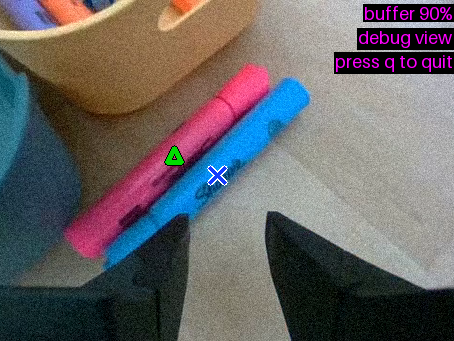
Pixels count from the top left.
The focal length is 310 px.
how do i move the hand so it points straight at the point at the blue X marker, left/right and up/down left by 0.1 centimetres / up by 0.6 centimetres
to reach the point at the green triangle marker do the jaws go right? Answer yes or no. no
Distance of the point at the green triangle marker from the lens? roughly 14.5 centimetres
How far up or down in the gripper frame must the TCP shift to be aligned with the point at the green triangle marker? up by 1.2 centimetres
